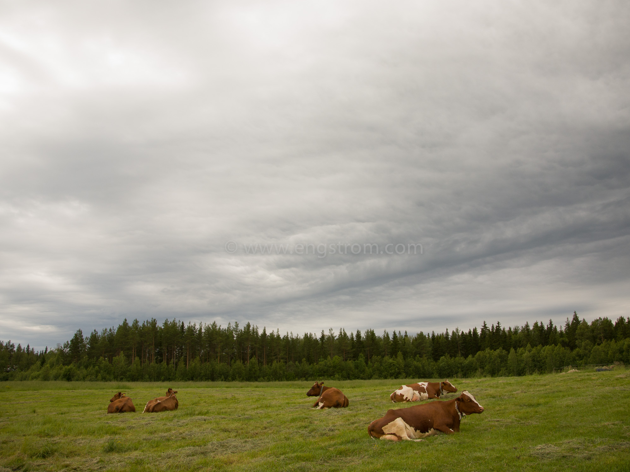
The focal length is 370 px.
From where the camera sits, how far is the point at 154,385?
5546 cm

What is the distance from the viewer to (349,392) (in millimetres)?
30653

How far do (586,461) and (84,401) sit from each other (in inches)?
1167

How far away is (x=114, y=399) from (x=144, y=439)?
998 centimetres

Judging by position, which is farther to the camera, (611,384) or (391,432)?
(611,384)

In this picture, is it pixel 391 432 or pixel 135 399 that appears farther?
pixel 135 399

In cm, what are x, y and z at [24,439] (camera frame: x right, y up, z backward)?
(-1019, -722, -1300)

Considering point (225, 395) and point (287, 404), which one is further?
point (225, 395)

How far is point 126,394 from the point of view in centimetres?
3297

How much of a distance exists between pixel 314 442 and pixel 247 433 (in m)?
3.25

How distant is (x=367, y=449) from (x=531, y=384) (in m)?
19.0

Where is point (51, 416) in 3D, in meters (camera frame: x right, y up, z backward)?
(-13.01, -9.04, -18.32)

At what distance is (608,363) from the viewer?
74.6m

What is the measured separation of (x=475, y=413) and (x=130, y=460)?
12.4m

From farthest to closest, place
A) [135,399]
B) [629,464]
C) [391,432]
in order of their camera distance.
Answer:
[135,399], [391,432], [629,464]

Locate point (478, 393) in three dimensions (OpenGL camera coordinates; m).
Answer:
(9.88, -9.61, -21.65)

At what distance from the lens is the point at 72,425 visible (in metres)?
15.8

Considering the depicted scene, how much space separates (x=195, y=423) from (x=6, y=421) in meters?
8.87

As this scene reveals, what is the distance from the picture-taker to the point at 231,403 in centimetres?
2422

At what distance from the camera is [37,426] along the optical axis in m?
15.6

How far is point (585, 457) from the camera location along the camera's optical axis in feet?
27.4

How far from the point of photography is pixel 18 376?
73.9 m

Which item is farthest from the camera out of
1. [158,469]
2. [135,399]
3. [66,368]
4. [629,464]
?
[66,368]
